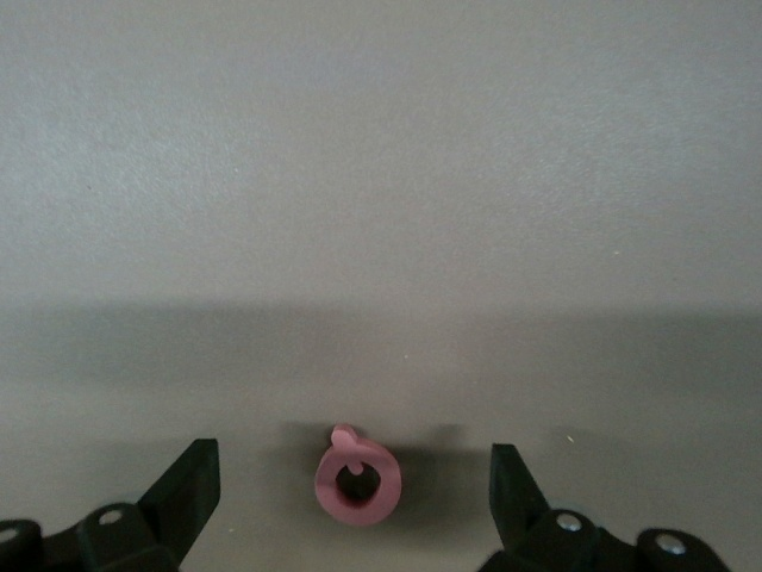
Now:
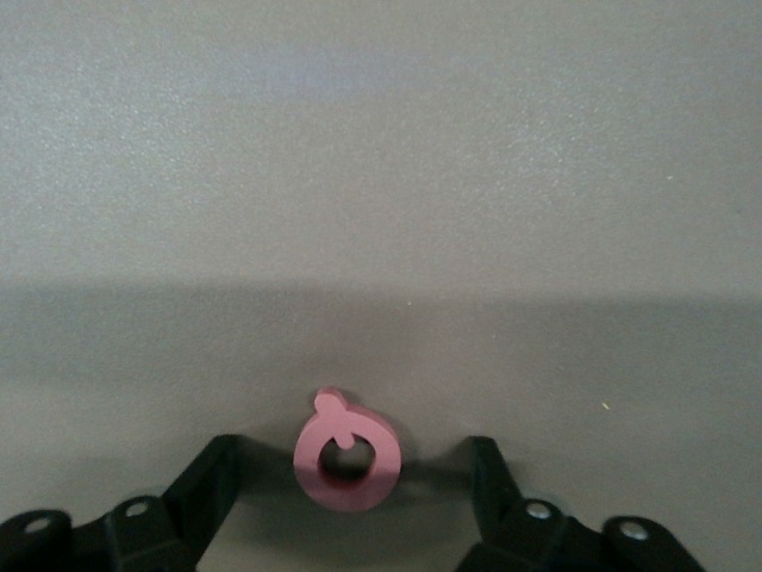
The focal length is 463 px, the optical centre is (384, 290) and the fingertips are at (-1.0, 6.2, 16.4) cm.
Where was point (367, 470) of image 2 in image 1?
[374, 491]
